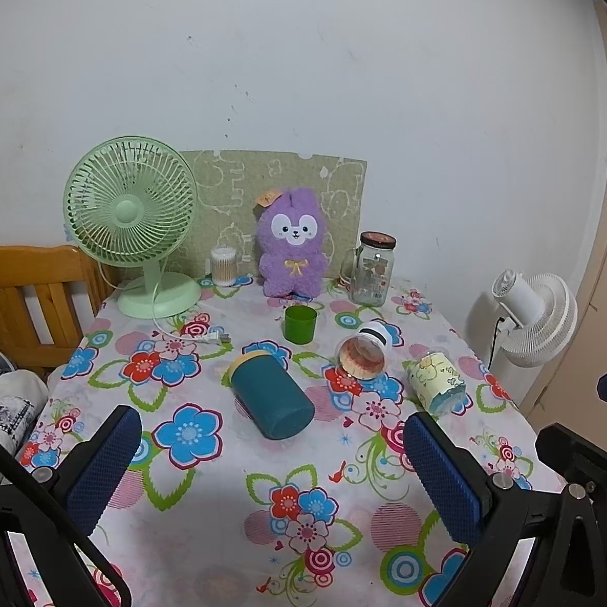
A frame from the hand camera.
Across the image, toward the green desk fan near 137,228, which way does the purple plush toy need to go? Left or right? left
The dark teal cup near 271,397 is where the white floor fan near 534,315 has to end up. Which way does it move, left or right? left
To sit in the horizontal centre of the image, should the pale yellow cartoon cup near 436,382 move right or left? left
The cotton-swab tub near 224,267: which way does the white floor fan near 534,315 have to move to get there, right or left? left
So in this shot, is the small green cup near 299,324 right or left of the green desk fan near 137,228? right
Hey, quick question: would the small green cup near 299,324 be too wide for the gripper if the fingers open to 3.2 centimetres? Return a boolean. true
